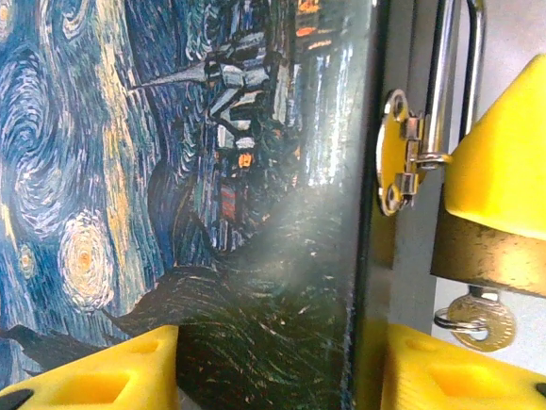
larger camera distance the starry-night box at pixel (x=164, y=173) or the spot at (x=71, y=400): The starry-night box at pixel (x=164, y=173).
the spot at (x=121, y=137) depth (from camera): 9.6 centimeters.
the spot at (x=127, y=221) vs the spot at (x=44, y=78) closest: The spot at (x=127, y=221).
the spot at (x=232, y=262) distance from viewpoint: 7.5 centimeters.
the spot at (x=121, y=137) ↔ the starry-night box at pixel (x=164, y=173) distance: 2.0 centimeters.
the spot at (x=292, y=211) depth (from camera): 6.7 centimeters.
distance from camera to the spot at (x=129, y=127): 9.4 centimeters.
